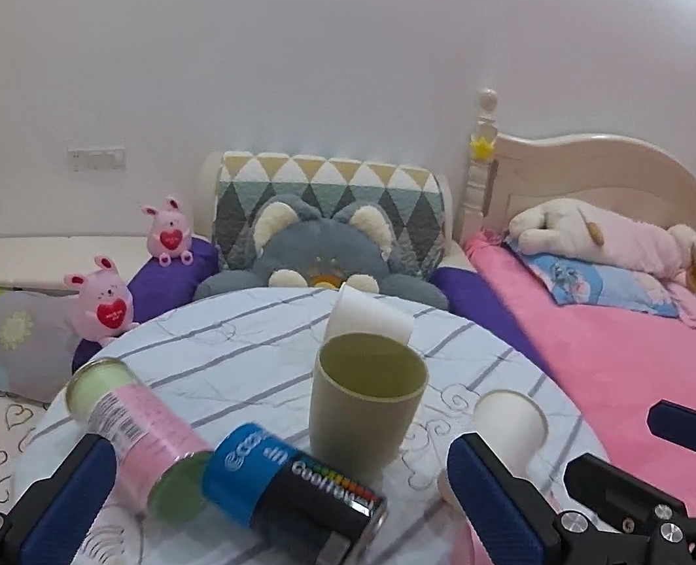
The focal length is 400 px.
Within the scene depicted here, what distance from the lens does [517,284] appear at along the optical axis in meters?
1.06

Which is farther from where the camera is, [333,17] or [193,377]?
[333,17]

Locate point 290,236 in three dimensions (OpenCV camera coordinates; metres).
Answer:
(-0.142, -0.117, 1.004)

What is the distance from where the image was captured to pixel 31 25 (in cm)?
88.2

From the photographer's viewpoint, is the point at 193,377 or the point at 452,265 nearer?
the point at 193,377

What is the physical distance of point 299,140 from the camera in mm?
1209

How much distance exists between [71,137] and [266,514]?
144.0 centimetres

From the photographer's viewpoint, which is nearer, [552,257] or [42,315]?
[42,315]

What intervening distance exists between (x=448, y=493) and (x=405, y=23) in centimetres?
123.8

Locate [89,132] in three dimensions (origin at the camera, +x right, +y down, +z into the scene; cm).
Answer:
(-85.8, -54.8, 111.3)

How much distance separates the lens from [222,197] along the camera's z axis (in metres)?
1.08

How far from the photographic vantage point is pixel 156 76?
1062 mm

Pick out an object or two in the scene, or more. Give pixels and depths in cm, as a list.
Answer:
- pink-and-green canister (141,437): 21.7 cm
- blue-black can (298,499): 20.6 cm
- green cup (370,404): 23.8 cm

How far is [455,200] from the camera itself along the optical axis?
4.329 feet

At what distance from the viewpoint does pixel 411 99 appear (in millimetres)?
1168

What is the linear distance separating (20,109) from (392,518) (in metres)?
1.66

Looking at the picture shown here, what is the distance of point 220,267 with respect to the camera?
3.518 feet

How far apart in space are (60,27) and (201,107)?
2.111ft
